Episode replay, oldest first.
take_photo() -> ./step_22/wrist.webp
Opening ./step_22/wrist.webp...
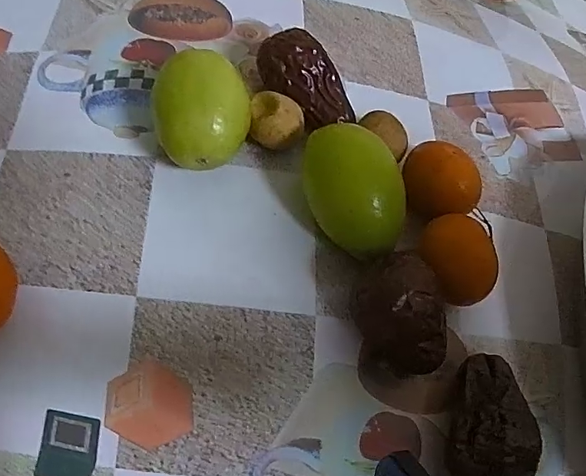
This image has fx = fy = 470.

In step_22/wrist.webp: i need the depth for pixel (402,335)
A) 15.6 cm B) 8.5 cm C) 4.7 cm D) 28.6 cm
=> A
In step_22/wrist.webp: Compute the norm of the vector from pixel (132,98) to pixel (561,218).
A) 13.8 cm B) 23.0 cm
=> B
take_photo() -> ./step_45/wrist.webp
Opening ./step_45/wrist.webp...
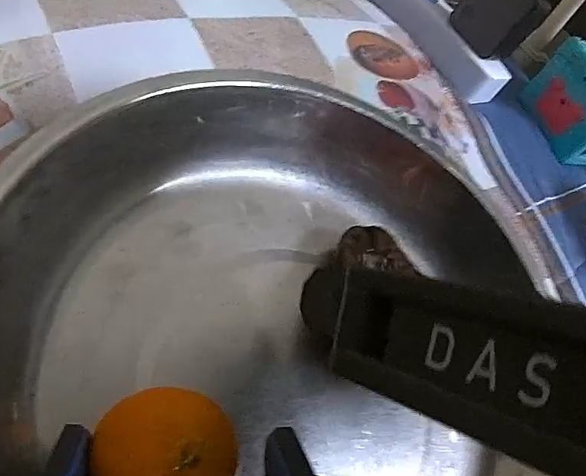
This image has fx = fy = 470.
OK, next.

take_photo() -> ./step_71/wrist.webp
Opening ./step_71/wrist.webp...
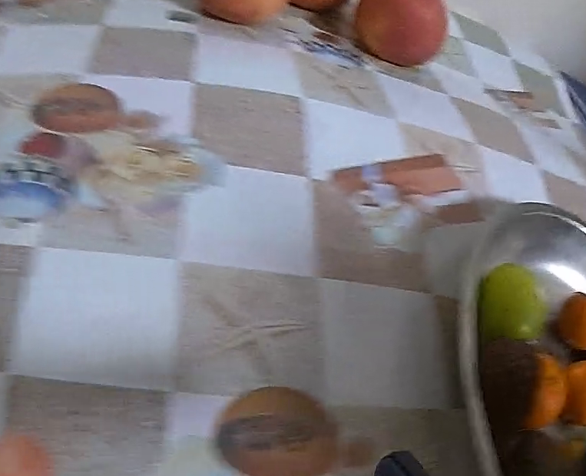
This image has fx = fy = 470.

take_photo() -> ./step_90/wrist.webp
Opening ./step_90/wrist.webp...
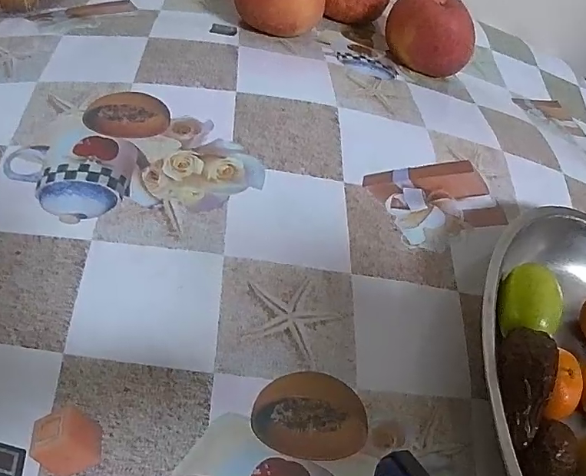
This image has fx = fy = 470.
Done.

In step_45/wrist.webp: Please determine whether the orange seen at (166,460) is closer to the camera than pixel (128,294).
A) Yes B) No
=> A
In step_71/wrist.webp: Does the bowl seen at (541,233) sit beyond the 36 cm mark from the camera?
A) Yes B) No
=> B
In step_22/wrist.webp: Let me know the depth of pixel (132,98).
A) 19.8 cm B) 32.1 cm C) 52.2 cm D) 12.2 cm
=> A
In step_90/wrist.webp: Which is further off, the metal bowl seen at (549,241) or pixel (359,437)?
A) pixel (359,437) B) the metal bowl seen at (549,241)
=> B
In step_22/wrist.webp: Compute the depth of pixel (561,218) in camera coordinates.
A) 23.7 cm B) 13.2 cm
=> A
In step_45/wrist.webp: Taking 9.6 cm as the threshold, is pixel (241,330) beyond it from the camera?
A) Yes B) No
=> A
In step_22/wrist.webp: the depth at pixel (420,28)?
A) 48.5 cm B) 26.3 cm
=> B
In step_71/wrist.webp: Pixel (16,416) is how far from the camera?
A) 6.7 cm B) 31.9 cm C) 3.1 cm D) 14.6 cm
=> D
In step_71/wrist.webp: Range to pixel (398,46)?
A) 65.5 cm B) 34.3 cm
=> B
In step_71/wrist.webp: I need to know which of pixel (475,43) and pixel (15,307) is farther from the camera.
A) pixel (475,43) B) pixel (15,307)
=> A
